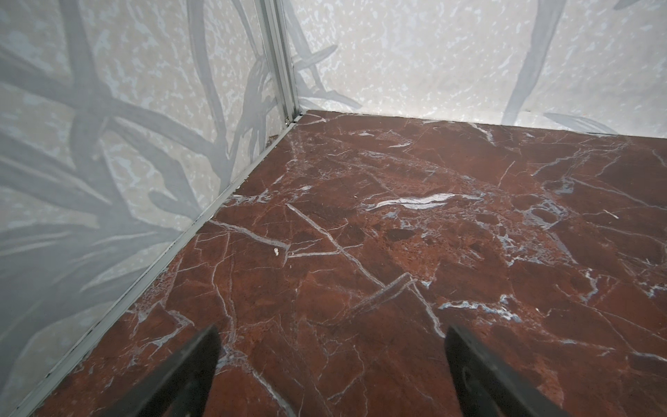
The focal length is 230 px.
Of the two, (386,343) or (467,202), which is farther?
(467,202)

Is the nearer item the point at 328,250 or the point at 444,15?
the point at 328,250

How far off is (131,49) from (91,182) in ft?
0.427

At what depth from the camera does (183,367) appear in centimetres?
7.3

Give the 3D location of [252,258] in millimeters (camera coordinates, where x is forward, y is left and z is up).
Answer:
(226, 77, -46)

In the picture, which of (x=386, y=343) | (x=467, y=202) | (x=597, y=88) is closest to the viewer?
(x=386, y=343)

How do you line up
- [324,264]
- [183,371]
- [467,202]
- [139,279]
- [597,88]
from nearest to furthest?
[183,371] < [324,264] < [467,202] < [139,279] < [597,88]

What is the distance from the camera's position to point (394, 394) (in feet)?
0.479

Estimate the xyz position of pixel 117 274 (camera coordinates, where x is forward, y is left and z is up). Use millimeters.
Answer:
(258, 237, -69)

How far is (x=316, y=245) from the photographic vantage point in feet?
0.753

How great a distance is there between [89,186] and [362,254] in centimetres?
26.7

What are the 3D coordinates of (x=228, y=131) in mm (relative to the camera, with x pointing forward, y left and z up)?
(369, 165, 111)

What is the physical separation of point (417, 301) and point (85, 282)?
31.6 centimetres

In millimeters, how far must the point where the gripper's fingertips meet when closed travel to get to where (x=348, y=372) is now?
82

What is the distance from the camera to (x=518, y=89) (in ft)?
1.142

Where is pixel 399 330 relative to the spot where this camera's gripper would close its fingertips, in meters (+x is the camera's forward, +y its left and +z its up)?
(0.077, -0.050, -0.033)

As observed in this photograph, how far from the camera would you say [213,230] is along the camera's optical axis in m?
0.255

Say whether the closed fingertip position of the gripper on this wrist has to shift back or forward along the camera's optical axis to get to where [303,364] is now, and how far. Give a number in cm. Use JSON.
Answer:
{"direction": "forward", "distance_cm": 6.8}

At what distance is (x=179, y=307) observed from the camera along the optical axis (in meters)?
0.198

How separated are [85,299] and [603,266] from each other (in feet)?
1.550

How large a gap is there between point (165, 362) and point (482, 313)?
0.194m

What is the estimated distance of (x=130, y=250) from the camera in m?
0.266

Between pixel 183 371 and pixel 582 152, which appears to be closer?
pixel 183 371

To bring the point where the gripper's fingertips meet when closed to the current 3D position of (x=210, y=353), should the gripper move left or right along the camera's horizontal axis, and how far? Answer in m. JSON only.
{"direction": "left", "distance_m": 0.046}

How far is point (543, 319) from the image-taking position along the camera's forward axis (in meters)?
0.168

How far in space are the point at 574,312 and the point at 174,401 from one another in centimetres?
24.4

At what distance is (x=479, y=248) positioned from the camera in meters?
0.211
